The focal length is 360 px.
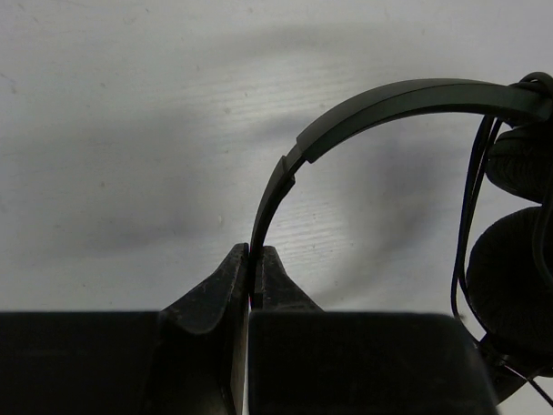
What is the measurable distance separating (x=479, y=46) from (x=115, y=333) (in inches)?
10.66

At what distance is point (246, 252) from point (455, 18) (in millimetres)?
202

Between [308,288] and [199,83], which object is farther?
[308,288]

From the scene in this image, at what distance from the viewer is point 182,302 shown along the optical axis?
3.40 inches

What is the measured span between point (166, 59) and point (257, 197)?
9.2 cm

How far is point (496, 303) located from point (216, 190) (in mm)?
158

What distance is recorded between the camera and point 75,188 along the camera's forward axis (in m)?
0.194

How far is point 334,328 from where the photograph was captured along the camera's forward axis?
33mm

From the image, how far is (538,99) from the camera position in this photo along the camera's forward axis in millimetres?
112

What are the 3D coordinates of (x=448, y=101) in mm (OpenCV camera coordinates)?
(51, -32, 107)

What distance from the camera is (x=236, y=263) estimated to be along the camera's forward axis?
118mm

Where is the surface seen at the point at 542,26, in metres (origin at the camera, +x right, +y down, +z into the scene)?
(0.174, -0.118, 0.237)

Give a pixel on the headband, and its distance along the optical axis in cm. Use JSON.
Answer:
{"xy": [395, 98], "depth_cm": 10.7}

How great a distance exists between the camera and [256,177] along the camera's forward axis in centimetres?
21.6

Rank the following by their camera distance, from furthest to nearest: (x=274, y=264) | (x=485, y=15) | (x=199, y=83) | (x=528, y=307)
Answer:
(x=485, y=15) > (x=199, y=83) > (x=528, y=307) > (x=274, y=264)

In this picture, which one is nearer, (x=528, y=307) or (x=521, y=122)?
(x=521, y=122)

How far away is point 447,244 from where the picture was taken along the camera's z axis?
0.255 metres

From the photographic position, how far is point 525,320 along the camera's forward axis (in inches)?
6.49
